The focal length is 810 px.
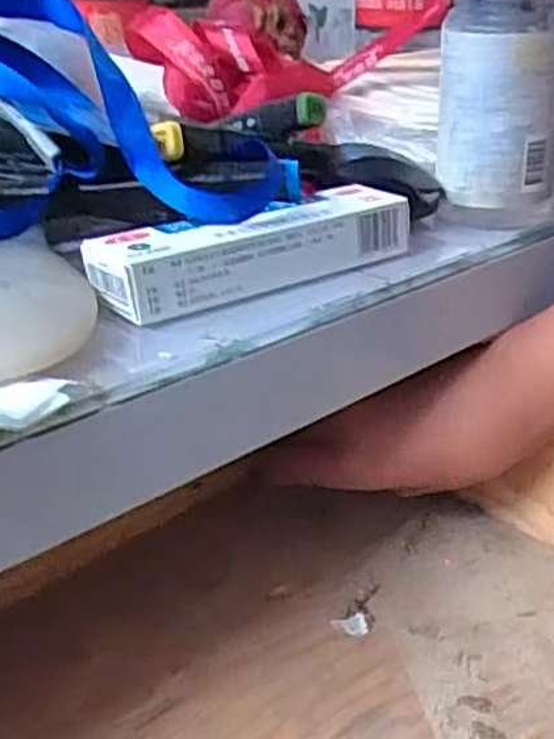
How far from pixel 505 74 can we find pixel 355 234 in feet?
0.314

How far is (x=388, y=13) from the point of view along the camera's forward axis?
0.726m

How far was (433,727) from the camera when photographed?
0.324 m

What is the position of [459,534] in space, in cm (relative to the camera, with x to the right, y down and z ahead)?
(10.2, 9.2, 43.7)

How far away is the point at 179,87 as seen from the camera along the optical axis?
0.474 meters

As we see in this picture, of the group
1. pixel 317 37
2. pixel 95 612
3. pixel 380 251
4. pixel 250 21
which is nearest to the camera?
pixel 380 251

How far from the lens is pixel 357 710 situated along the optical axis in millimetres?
335

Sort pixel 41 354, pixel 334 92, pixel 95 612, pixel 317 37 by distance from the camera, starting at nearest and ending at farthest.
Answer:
1. pixel 41 354
2. pixel 95 612
3. pixel 334 92
4. pixel 317 37

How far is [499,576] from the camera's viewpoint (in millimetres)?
406

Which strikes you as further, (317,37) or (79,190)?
(317,37)

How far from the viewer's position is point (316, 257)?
322 mm

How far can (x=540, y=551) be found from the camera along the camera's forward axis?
423 mm

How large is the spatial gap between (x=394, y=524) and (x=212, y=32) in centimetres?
27.6

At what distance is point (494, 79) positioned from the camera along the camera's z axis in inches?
13.88

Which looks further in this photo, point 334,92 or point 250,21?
point 250,21

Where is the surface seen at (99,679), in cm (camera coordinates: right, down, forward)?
(-8.0, 13.9, 35.9)

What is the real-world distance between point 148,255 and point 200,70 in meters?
0.206

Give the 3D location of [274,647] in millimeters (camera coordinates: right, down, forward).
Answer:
(-2, 130, 369)

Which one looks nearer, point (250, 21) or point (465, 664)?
point (465, 664)

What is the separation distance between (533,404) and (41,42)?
279mm

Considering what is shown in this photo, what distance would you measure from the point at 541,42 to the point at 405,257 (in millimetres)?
101

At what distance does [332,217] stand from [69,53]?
6.75 inches

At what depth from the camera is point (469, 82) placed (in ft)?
1.177
